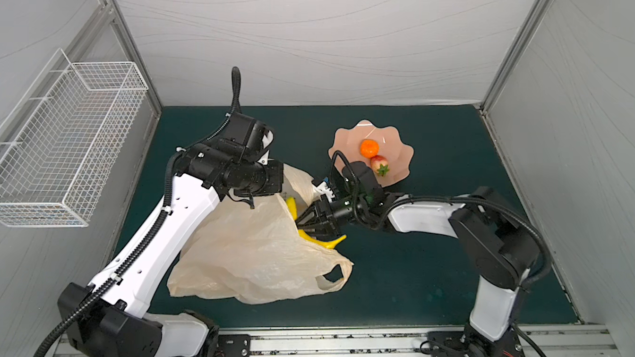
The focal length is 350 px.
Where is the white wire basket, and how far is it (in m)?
(65, 138), 0.736 m
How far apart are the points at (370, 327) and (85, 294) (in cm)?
62.3
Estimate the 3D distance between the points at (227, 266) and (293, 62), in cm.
65.9
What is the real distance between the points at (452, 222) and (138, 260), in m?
0.441
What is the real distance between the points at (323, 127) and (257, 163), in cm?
44.5
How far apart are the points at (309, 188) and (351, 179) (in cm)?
14.7
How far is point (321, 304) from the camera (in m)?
0.800
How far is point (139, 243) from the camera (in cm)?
43.7
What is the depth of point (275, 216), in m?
0.744
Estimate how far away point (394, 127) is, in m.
1.101
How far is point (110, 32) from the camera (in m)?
0.996
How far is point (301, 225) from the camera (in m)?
0.795
